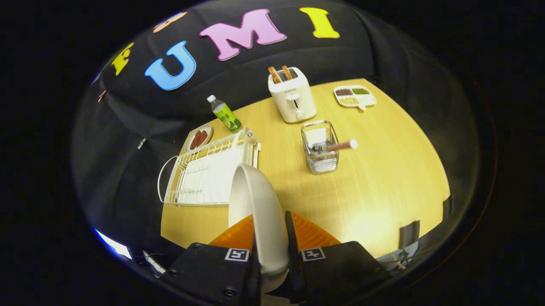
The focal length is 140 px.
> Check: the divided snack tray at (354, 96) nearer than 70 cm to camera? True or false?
true
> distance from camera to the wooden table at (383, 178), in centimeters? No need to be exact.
25 cm
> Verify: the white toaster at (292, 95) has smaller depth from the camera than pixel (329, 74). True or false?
true
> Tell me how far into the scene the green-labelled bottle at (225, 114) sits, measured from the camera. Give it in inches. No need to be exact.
19 in
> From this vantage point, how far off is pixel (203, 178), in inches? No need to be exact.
18 in
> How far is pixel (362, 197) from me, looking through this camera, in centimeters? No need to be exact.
25 cm
